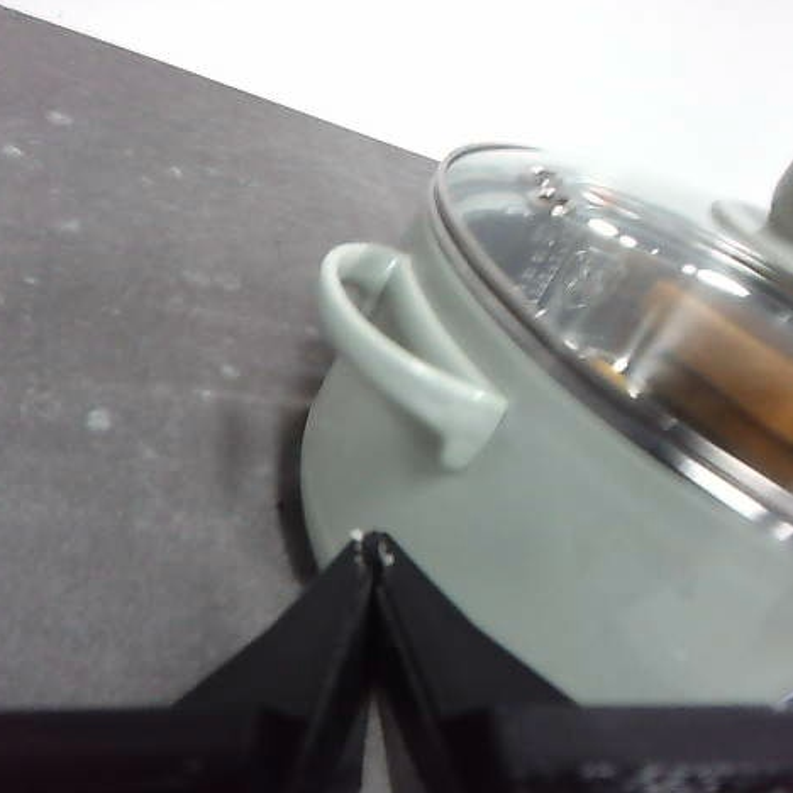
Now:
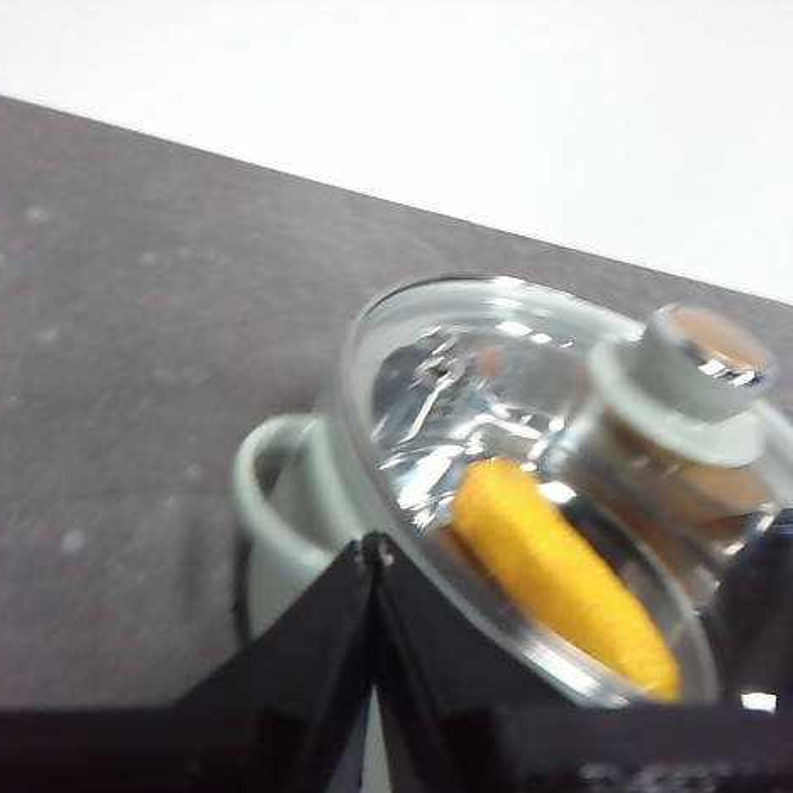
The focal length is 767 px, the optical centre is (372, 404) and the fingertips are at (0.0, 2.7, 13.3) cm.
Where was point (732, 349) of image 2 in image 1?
out of view
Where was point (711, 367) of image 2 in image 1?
out of view
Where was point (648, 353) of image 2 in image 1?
out of view
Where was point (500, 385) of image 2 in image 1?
[583, 287]
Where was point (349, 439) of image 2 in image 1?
[450, 262]
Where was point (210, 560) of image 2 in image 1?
[253, 455]
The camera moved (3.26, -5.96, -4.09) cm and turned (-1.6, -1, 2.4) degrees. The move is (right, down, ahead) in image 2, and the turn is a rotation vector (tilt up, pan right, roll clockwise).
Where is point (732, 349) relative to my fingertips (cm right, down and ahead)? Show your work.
Match in image 1: out of view, so can't triangulate
Depth ≈ 26.7 cm
Right of the camera = (x − centre x) × depth ÷ focal length = (732 − 372) × 26.7 ÷ 767 = 12.5 cm
Down from the camera = (y − centre y) × depth ÷ focal length = (349 − 404) × 26.7 ÷ 767 = -1.9 cm
Offset = (right, down, depth) − fingertips = (12.5, -1.9, 26.7) − (0.0, 2.7, 13.3) = (12.5, -4.6, 13.4) cm
Between the fingers? no
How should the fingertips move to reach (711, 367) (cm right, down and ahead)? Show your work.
Match in image 1: out of view, so can't triangulate
Depth ≈ 25.9 cm
Right of the camera = (x − centre x) × depth ÷ focal length = (711 − 372) × 25.9 ÷ 767 = 11.4 cm
Down from the camera = (y − centre y) × depth ÷ focal length = (367 − 404) × 25.9 ÷ 767 = -1.2 cm
Offset = (right, down, depth) − fingertips = (11.4, -1.2, 25.9) − (0.0, 2.7, 13.3) = (11.4, -3.9, 12.6) cm
Between the fingers? no
